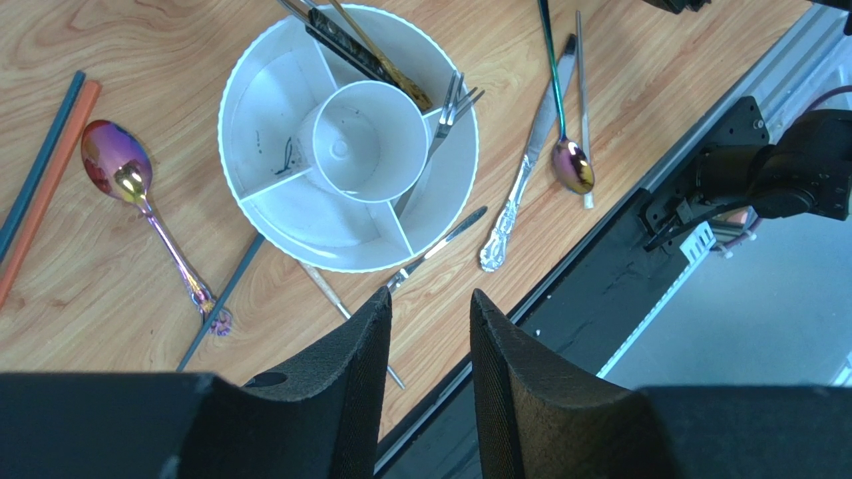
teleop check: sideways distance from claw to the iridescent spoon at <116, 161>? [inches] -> 7.9 in to the left
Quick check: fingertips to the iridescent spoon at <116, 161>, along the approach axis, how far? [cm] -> Approximately 13.2 cm
